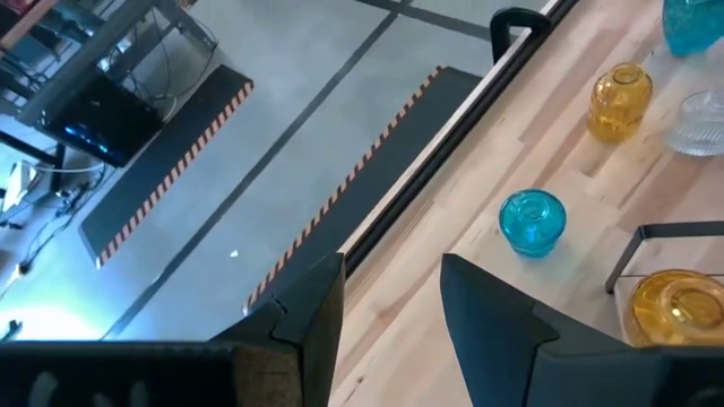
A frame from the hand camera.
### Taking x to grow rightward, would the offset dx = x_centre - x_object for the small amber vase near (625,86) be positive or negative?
negative

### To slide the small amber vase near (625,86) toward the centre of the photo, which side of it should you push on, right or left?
right

